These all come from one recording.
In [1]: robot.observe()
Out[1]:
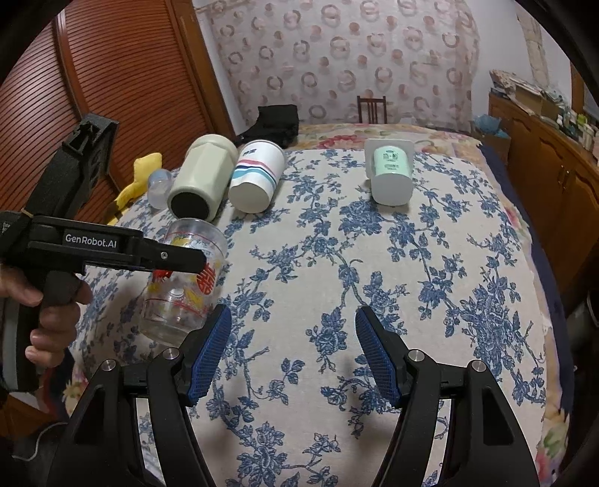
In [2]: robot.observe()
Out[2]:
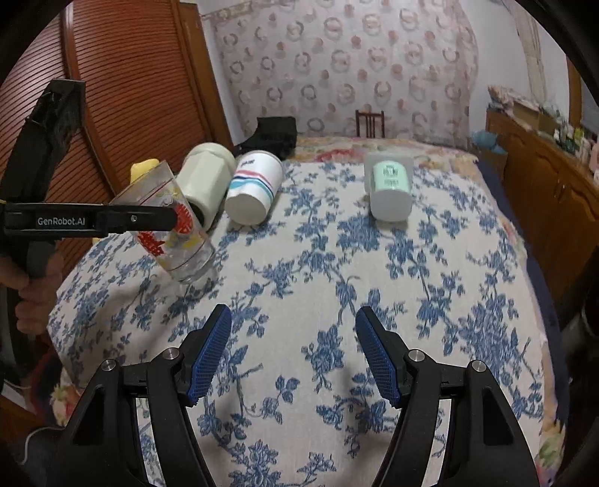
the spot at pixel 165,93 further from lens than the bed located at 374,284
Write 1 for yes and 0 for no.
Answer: 1
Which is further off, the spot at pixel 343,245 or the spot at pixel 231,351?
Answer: The spot at pixel 343,245.
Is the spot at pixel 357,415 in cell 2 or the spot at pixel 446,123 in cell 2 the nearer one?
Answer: The spot at pixel 357,415 in cell 2.
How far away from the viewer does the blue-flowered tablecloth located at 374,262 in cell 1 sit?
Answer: 194 millimeters.
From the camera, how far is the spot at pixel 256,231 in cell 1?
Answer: 257 millimeters.
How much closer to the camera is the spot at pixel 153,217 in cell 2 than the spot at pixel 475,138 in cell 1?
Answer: 972 millimeters.
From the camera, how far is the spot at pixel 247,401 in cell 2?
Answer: 131 millimeters.
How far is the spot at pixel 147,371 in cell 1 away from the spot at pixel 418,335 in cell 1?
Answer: 162 millimeters.
